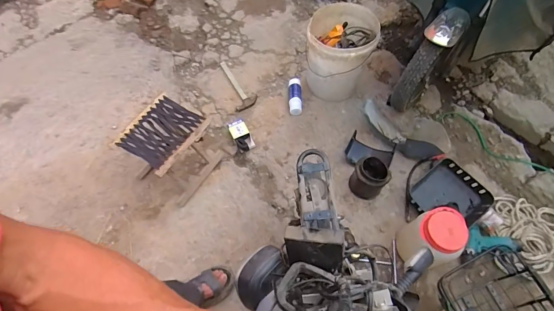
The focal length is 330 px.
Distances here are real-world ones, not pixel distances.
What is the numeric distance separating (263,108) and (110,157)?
72.6 cm

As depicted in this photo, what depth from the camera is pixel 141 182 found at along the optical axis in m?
1.419

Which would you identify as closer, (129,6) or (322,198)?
(322,198)

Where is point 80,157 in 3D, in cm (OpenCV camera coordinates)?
(-92.2, 1.1, 156.1)

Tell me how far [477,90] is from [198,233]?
5.259 feet

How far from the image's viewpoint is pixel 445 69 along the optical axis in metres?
1.463

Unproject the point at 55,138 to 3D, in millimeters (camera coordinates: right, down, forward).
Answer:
(-1097, -86, 1652)

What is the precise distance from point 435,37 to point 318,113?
58.5 cm

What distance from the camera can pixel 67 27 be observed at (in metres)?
2.092

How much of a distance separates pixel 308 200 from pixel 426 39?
0.922 meters

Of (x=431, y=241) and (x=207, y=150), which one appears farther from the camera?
(x=207, y=150)

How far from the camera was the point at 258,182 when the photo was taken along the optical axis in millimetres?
1458

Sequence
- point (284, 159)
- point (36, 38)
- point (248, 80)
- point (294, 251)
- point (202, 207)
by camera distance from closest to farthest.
point (294, 251)
point (202, 207)
point (284, 159)
point (248, 80)
point (36, 38)

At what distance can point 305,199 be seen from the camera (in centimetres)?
78.2

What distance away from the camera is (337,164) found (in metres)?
1.484

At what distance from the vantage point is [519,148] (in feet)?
5.103

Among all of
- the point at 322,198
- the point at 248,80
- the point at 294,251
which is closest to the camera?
the point at 294,251

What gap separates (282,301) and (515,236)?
1.219 meters

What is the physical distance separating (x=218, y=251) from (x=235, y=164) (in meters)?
0.384

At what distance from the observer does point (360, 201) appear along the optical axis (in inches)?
55.33

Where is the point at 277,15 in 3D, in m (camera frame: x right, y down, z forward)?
(0.004, -0.820, 1.951)

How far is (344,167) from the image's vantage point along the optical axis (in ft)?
4.809

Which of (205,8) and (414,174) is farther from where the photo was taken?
(205,8)
